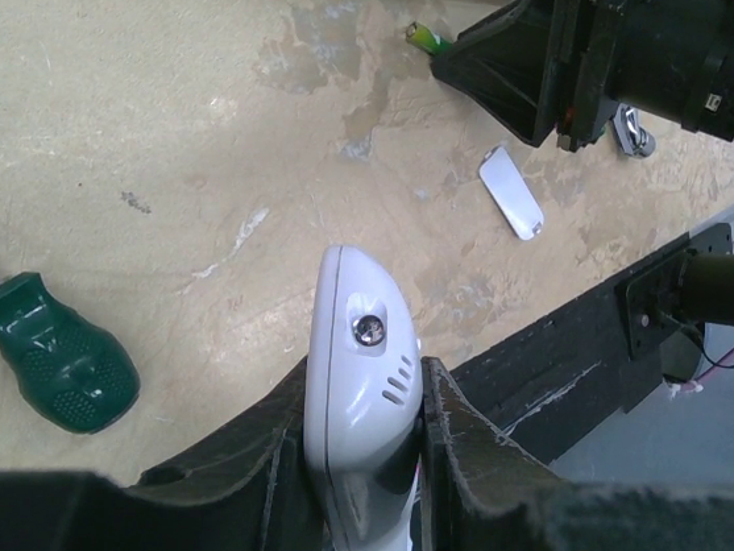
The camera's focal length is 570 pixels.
The spot at pixel (380, 494) or the spot at pixel (282, 143): which one is nearer the camera?
The spot at pixel (380, 494) is in front.

Which is the more distant of the spot at pixel (468, 223) and the spot at pixel (225, 96)?
The spot at pixel (468, 223), it's more distant.

What's the distance to the spot at pixel (91, 235) from the camera position?
It's 22.6 cm away.

What's the straight distance from the spot at pixel (584, 257) over to the spot at pixel (282, 143)?
I'd say 25.4 cm.

Depth estimate for the spot at pixel (584, 257), please.
It's 41.3 cm away.

Give an estimate of the distance between the spot at pixel (225, 96) and the spot at pixel (91, 235).
They're about 8.0 cm apart.

